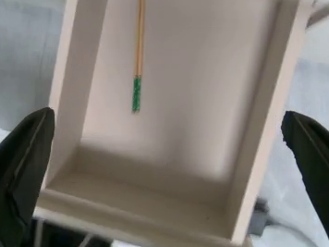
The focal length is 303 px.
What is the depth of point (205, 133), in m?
0.60
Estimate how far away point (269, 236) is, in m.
1.00
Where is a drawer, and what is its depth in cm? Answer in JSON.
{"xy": [159, 228], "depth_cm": 48.6}
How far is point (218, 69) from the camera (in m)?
0.58
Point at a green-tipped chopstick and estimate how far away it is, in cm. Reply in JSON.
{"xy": [140, 53], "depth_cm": 60.1}
